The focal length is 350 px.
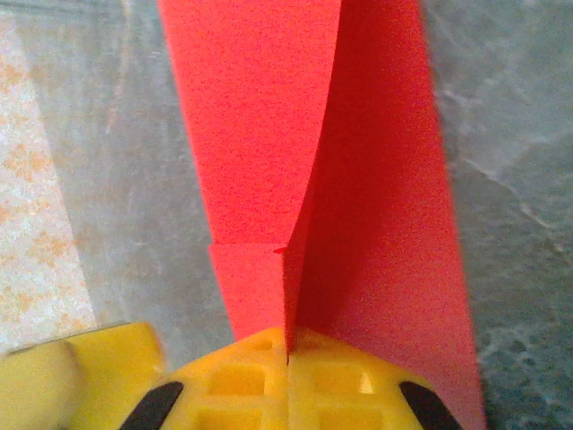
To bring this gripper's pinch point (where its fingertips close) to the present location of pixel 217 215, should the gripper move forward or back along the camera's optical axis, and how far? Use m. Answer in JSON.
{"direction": "forward", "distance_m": 0.041}

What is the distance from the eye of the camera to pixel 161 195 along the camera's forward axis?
17.9 centimetres

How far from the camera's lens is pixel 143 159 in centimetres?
18.8

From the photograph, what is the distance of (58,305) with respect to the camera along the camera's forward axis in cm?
56.0

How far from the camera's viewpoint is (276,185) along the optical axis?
4.18 inches

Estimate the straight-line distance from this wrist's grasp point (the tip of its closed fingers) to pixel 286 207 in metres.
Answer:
0.038

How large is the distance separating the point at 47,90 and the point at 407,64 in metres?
0.476

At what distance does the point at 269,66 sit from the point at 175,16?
0.055 metres

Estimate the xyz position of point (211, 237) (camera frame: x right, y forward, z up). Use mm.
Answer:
(-32, 142, -10)

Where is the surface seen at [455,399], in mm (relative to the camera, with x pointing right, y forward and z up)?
(32, 68, -37)

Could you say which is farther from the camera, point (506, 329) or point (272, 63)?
point (272, 63)

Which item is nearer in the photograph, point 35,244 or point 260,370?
point 260,370

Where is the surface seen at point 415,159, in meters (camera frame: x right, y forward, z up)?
(0.023, 0.064, 0.010)

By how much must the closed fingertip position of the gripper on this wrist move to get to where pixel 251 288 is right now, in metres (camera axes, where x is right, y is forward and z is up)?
(-0.014, 0.033, 0.008)

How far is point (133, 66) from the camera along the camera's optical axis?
0.169 metres

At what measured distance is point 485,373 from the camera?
6.4 centimetres

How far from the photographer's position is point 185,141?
0.467 feet

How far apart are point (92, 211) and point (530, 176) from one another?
37.4cm

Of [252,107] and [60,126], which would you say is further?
[60,126]

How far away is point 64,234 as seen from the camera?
57.0cm

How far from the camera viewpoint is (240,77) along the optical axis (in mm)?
105

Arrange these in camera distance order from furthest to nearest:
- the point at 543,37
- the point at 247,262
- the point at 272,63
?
the point at 247,262, the point at 272,63, the point at 543,37

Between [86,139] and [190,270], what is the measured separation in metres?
0.197

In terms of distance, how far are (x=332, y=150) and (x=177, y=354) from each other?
0.632 ft

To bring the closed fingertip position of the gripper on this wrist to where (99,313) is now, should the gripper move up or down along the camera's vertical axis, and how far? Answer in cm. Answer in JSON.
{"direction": "down", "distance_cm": 10.1}

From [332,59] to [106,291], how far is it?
0.394 metres

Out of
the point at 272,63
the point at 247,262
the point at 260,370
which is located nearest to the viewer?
the point at 260,370
